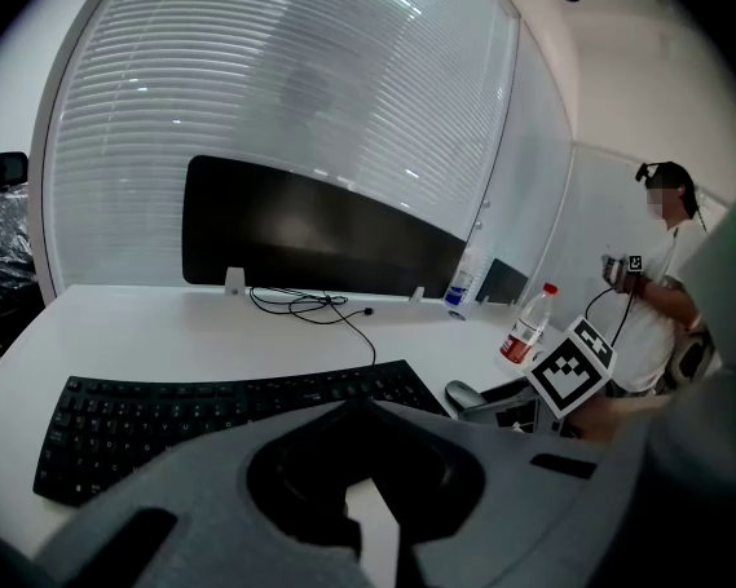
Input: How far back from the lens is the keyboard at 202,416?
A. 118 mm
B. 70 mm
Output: A.
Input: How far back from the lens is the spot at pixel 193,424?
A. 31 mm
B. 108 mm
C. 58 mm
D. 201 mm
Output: B.
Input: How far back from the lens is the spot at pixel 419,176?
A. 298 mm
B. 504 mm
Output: B.
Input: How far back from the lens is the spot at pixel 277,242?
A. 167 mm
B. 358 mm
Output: B.
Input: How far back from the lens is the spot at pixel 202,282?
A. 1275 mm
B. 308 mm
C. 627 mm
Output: B.
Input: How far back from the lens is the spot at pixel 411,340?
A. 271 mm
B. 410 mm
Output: B.
